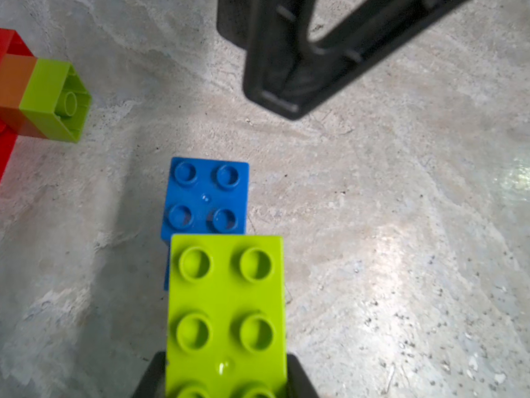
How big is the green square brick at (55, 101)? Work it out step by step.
True span ≈ 4.2 cm
Edges: (45, 136), (68, 63)
Span in the image = √((68 − 45)² + (136 − 63)²) = 77 px
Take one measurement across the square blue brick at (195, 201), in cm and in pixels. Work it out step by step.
True span ≈ 3.2 cm
Edges: (165, 199), (246, 206)
Span in the image = √((246 − 165)² + (206 − 199)²) = 81 px
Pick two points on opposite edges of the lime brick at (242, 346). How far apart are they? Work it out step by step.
True span ≈ 3.1 cm
Edges: (167, 346), (285, 346)
Span in the image = 285 − 167 = 118 px
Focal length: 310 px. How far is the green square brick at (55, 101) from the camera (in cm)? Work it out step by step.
Distance = focal length × true span ÷ span in the image = 310 × 4.2 ÷ 77 = 16.9 cm
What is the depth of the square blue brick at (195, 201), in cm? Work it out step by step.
Distance = focal length × true span ÷ span in the image = 310 × 3.2 ÷ 81 = 12.2 cm
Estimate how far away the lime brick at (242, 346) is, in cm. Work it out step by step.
Distance = focal length × true span ÷ span in the image = 310 × 3.1 ÷ 118 = 8.1 cm
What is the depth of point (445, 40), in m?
0.215
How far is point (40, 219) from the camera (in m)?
0.175
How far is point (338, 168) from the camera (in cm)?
18.5
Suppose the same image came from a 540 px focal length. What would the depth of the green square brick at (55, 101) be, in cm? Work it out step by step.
Distance = focal length × true span ÷ span in the image = 540 × 4.2 ÷ 77 = 29.5 cm
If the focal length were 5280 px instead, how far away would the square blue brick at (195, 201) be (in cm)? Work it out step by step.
Distance = focal length × true span ÷ span in the image = 5280 × 3.2 ÷ 81 = 208.6 cm
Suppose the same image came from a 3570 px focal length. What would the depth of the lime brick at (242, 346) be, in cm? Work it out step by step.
Distance = focal length × true span ÷ span in the image = 3570 × 3.1 ÷ 118 = 93.8 cm
